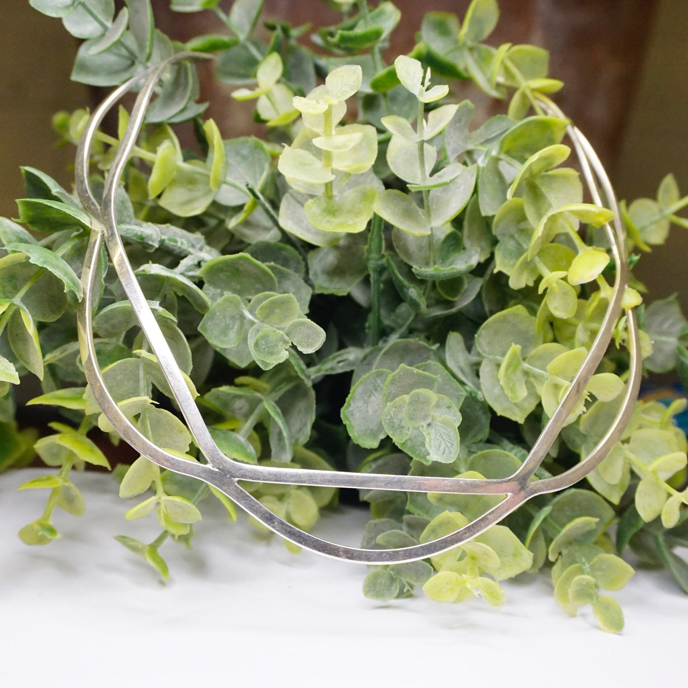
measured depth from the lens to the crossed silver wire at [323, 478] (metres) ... 0.23
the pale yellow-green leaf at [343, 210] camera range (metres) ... 0.25
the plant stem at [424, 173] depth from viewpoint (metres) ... 0.25
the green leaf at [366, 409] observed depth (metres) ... 0.26
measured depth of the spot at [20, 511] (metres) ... 0.31
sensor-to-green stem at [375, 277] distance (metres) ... 0.27
